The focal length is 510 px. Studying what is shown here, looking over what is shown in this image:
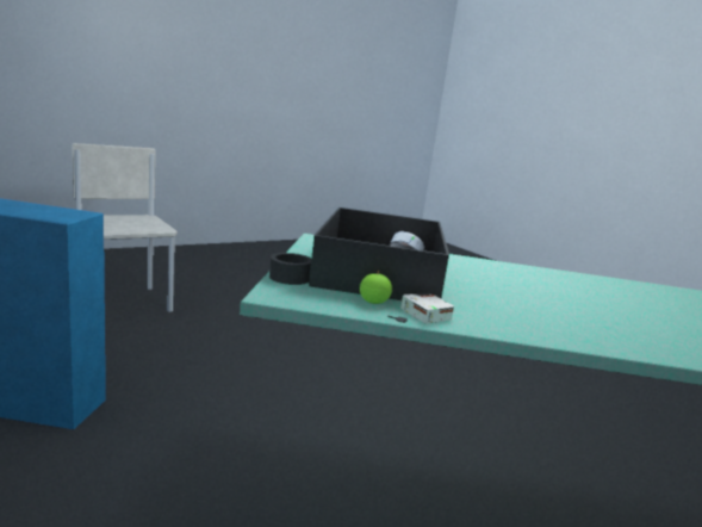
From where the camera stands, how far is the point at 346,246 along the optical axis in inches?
44.35

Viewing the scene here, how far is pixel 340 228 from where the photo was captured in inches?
59.95

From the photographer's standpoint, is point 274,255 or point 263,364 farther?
point 263,364

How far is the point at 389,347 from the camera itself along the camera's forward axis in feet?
9.080

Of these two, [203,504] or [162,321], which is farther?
[162,321]

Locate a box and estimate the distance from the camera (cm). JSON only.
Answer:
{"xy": [427, 308], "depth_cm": 102.7}

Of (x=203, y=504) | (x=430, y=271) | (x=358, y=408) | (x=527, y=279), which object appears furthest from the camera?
(x=358, y=408)

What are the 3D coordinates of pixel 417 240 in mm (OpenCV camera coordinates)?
(171, -60, 1307)

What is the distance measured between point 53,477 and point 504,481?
1.482 m

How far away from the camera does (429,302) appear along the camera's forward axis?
1064mm

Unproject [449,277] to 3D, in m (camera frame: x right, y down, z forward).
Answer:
(0.267, 0.037, 1.375)

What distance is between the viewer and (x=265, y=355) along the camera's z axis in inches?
98.72

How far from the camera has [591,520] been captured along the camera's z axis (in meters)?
1.669

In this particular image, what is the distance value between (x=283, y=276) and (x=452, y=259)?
62.3 centimetres

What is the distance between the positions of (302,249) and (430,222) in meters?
0.381

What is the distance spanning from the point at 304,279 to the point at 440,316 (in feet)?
1.062

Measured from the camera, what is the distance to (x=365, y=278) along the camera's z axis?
1095mm

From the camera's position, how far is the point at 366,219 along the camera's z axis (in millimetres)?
1507
